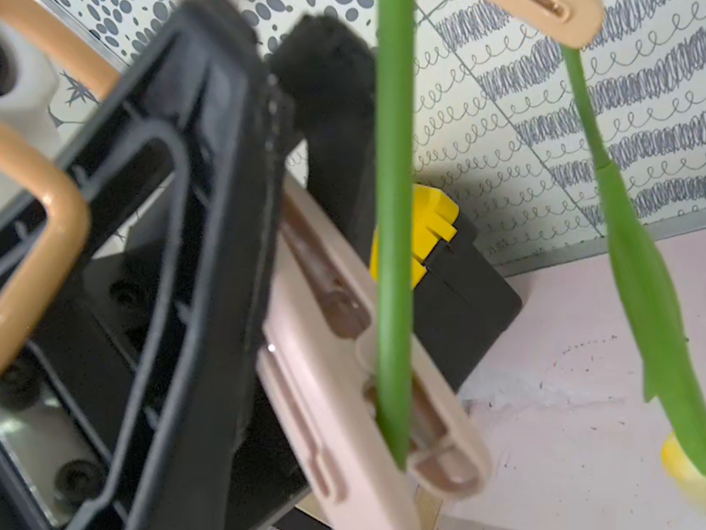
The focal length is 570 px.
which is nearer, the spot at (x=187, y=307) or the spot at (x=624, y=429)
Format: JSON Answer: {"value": "spot at (x=187, y=307)"}
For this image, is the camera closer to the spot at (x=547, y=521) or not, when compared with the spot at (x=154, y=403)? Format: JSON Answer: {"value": false}
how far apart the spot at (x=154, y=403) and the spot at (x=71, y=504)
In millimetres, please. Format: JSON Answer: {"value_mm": 27}
